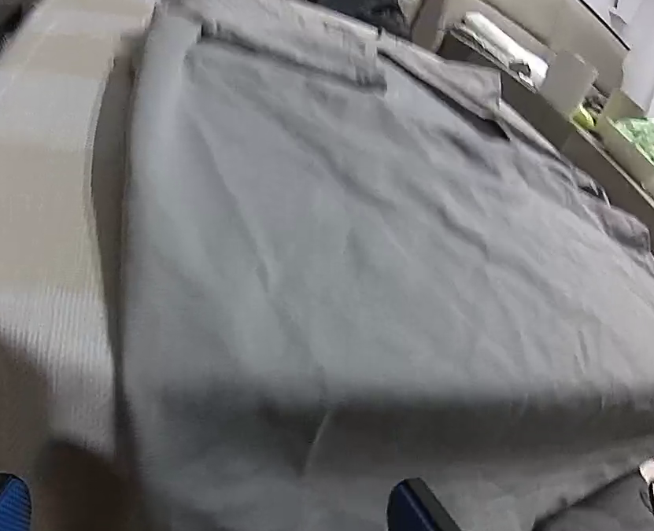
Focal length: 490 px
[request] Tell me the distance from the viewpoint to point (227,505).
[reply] about 11.1 cm
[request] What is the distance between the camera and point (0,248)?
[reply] about 11.5 cm
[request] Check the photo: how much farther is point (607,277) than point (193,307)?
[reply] about 23.1 cm
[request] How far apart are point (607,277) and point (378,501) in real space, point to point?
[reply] about 31.3 cm
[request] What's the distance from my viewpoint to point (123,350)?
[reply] about 10.8 cm
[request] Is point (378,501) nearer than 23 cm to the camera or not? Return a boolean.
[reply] true
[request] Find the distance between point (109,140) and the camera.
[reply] about 17.9 cm
